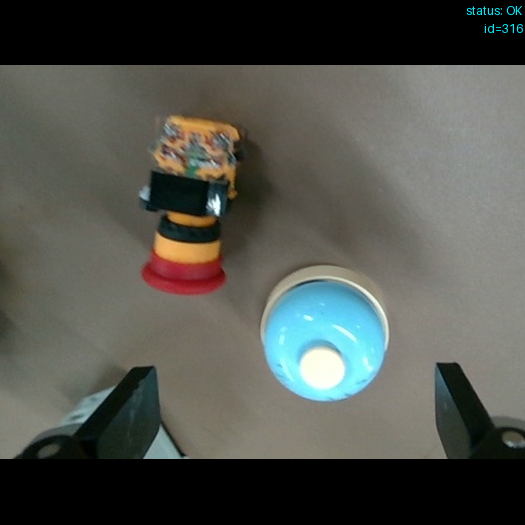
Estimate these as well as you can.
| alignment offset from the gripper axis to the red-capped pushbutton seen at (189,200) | 0.048 metres to the left, then 0.055 metres up. |
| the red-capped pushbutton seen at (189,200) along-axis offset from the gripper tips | 0.046 metres. |
